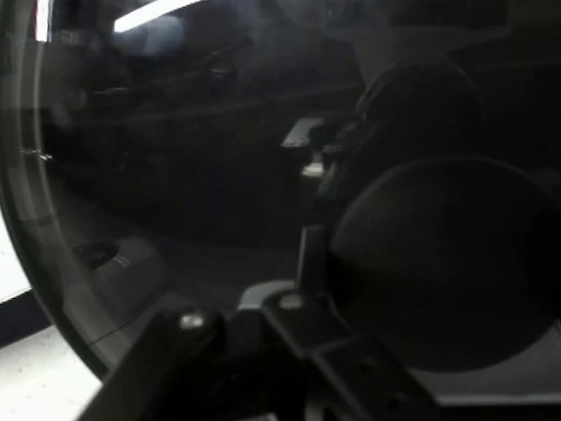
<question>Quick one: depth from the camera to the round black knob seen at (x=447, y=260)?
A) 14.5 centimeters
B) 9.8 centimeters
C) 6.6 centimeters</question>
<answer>A)</answer>
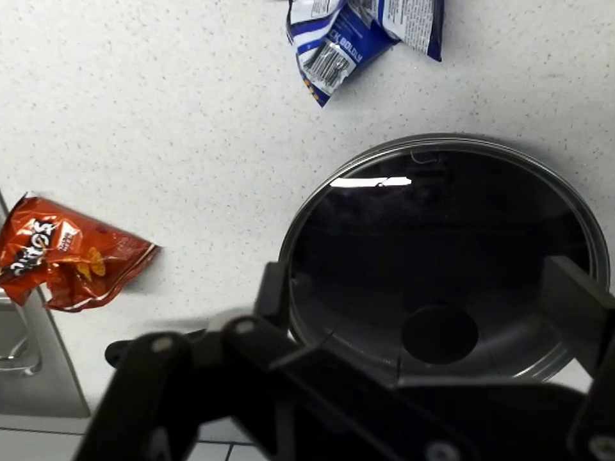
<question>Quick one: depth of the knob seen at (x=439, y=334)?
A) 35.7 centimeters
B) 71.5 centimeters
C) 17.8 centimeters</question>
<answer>A)</answer>
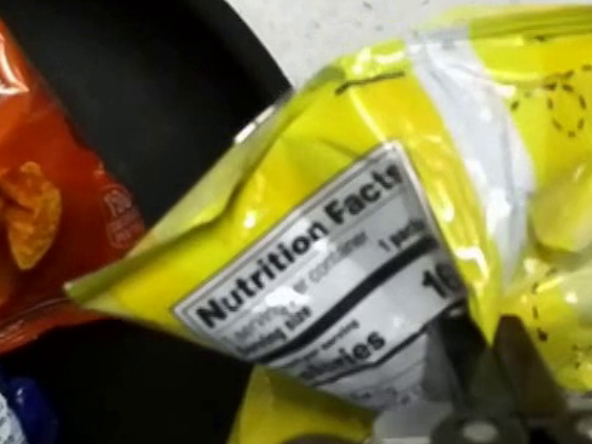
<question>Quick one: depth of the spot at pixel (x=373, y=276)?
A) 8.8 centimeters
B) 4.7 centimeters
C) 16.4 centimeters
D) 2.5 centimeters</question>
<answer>C)</answer>
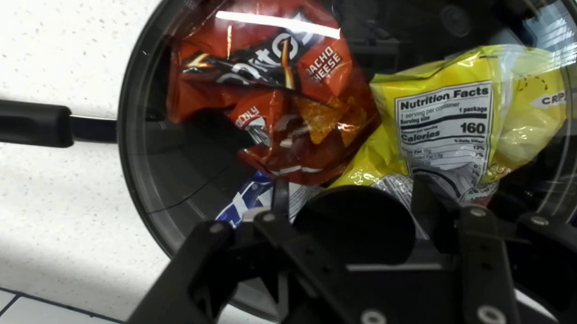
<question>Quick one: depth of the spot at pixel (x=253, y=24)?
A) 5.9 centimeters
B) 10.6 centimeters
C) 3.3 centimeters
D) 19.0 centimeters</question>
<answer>D)</answer>
